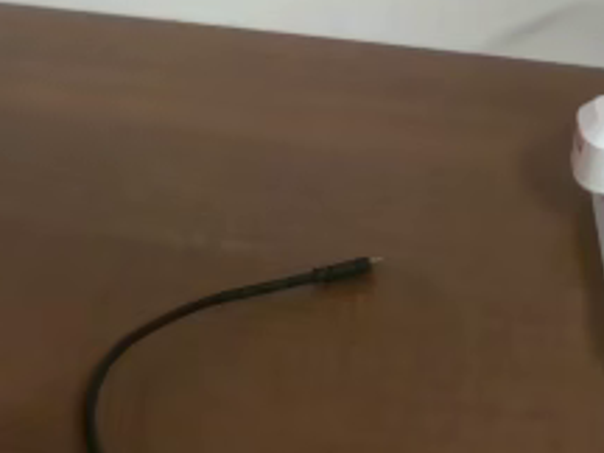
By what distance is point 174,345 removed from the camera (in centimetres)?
36.6

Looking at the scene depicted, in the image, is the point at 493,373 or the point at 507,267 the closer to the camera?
the point at 493,373

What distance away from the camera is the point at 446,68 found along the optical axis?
1.919 feet

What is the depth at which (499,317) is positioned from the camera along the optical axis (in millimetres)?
383

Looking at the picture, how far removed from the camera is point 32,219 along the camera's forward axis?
435 mm

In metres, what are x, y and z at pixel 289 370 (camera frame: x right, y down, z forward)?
(-0.004, 0.054, 0.356)

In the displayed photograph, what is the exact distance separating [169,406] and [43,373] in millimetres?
51

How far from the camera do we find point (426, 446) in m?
0.327

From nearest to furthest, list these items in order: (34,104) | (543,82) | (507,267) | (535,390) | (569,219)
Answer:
(535,390) → (507,267) → (569,219) → (34,104) → (543,82)

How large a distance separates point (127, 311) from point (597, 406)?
0.189 m

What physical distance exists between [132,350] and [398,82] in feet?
0.911

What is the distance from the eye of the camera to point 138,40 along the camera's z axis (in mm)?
608

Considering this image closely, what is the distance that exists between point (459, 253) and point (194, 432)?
154 mm

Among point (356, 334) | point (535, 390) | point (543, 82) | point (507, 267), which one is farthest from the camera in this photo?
point (543, 82)

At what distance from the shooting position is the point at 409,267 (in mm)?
411

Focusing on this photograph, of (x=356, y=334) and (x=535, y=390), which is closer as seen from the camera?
(x=535, y=390)

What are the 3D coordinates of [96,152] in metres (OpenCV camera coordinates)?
(-0.108, -0.040, 0.485)

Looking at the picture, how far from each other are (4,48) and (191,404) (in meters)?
0.342

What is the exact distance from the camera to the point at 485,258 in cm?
41.8

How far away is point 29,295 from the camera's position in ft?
1.275

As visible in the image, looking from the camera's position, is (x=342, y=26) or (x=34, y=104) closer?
(x=34, y=104)

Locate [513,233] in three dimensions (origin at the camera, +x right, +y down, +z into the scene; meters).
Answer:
(0.102, 0.003, 0.433)

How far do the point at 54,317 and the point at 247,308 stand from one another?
0.255 ft
